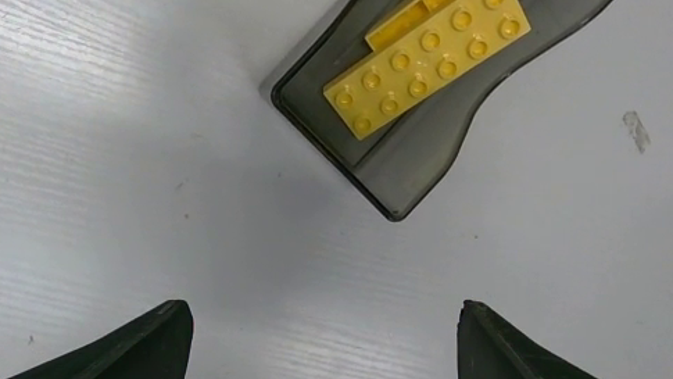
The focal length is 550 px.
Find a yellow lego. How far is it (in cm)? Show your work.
Pixel: (465, 17)
Endpoints: (397, 8), (447, 83)
Size in pixels = √((447 - 397)² + (83 - 8)²) = 90 px
Physical size ≈ 4.1 cm
Distance from the camera = focal length × physical size / size in pixels = 550 × 4.1 / 90 = 25.1 cm
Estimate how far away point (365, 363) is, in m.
0.337
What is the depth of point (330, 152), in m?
0.286
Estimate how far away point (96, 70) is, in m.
0.246
